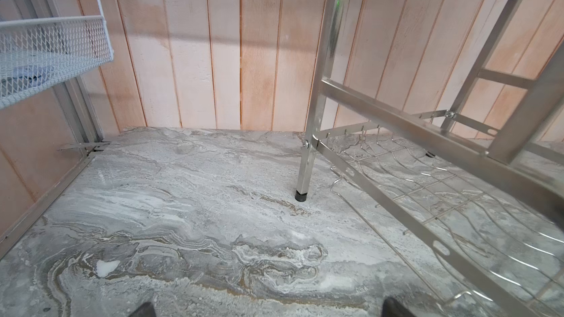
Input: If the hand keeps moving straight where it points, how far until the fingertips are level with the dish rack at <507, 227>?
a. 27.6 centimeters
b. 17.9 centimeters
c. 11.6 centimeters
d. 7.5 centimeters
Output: b
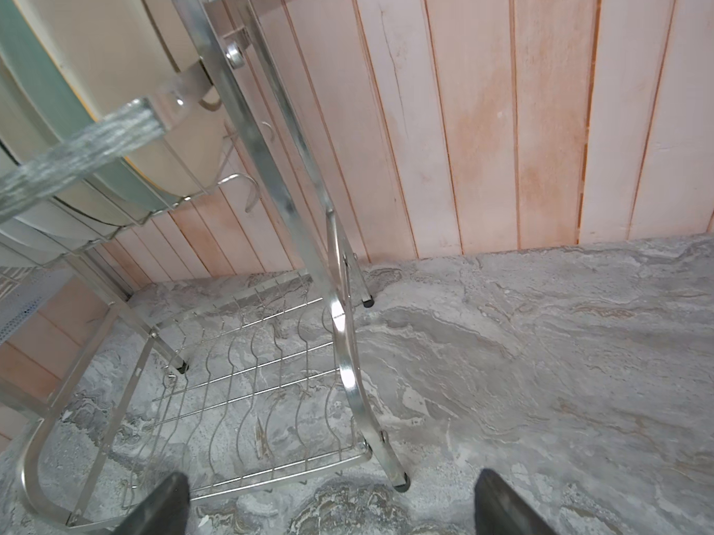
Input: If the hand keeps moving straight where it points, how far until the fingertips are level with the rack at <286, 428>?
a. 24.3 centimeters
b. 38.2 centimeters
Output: a
